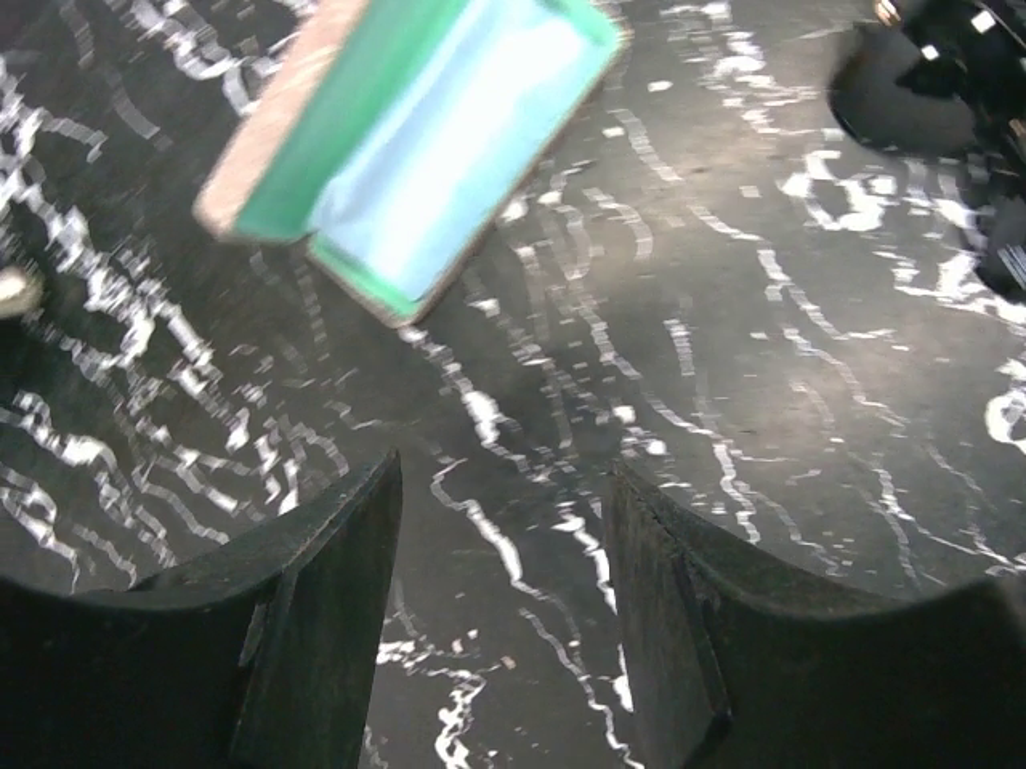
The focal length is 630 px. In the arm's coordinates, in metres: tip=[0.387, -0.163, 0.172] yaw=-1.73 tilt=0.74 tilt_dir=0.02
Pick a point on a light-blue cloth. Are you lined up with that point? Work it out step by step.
Light-blue cloth: pixel (451, 148)
Spot straight below the gripper: (552, 380)
Offset right in the image ≈ -0.047 m
Offset up in the image ≈ 0.109 m
Image right, in the arm's axes = (cos(yaw), sin(yaw)) = (cos(-1.73), sin(-1.73)) = (-0.159, -0.987)
Image up, in the arm's axes = (-sin(yaw), cos(yaw)) = (0.987, -0.159)
Move = offset right * image right + offset up * image up = -0.047 * (-0.159, -0.987) + 0.109 * (0.987, -0.159) = (0.115, 0.029) m
Target = tip + move = (0.387, -0.163) + (0.115, 0.029) = (0.502, -0.134) m
Distance to move = sqrt(0.115^2 + 0.029^2) = 0.119 m
Lined up (within 0.02 m)? 0.119 >= 0.02, so no
